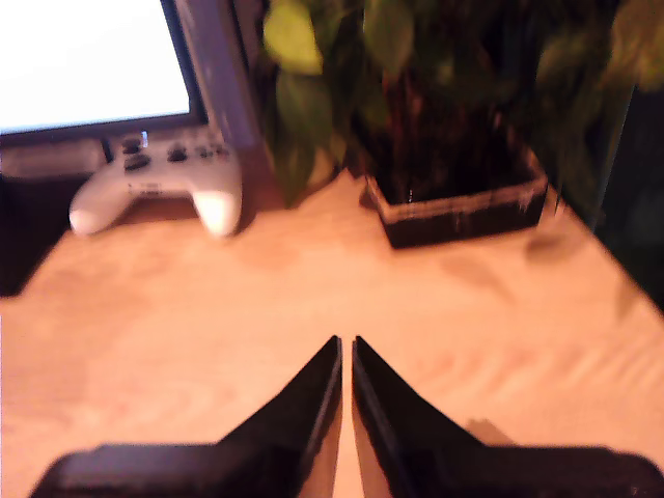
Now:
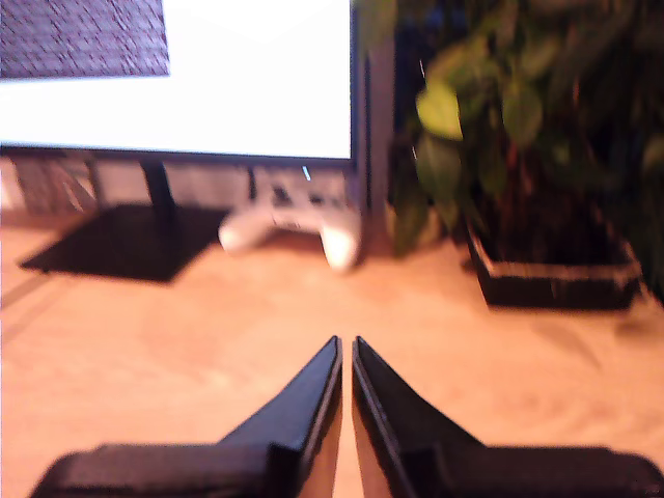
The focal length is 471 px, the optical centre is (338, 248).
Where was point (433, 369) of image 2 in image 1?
hidden
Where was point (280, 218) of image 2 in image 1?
[138, 186]
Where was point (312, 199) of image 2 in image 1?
[172, 157]
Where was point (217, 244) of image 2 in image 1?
[68, 230]
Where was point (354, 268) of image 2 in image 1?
[238, 229]
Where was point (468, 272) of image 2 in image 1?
[368, 210]
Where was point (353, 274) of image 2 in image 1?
[239, 236]
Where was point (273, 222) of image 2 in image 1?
[129, 194]
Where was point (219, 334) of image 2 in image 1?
[84, 353]
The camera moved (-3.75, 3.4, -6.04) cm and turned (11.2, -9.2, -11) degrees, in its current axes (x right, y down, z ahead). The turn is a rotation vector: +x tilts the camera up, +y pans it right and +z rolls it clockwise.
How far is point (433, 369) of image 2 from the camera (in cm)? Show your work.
In image 1: hidden, so can't triangulate
Depth ≈ 33.7 cm
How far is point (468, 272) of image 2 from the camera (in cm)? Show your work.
In image 1: (368, 210)
Lens distortion: small
Without the rotation = (368, 210) rotated by (-11.2, 9.2, 11) degrees = (443, 316)
Shift in y = 316 - 272 = 44 px
Pixels from centre = 316 - 248 = 68 px
Depth = (focal length · move down - pixels from centre · move ahead) / shift = (471 · 3.4 - 68 · (-6.04)) / 44 = (1601.4 - (-410.72)) / 44 = 2012.12 / 44 = 45.7 cm
